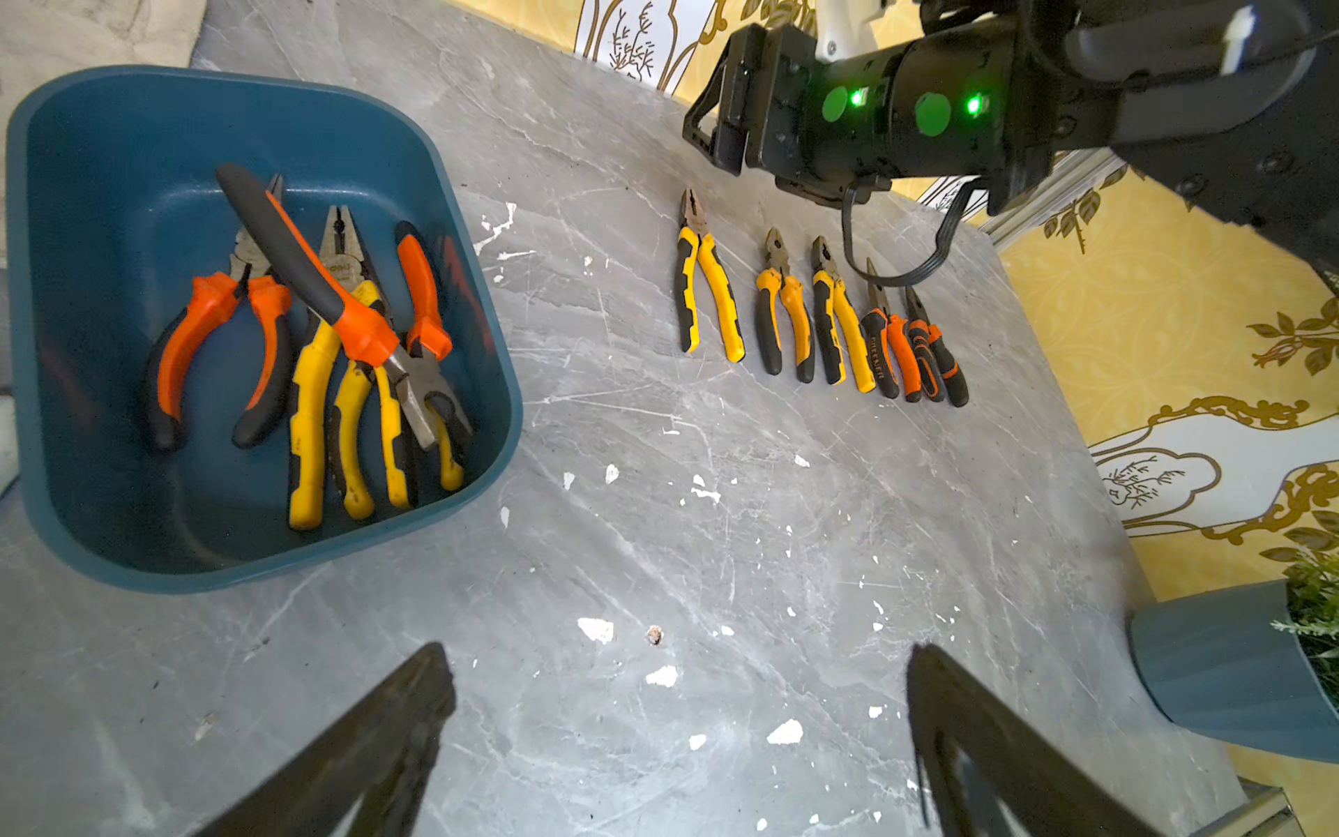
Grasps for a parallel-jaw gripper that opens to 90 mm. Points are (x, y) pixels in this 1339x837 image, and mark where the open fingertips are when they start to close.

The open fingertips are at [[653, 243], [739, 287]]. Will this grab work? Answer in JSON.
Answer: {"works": true}

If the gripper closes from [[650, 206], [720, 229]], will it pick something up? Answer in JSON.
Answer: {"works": false, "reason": "off_balance"}

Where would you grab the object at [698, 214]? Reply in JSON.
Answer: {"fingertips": [[653, 272], [736, 283]]}

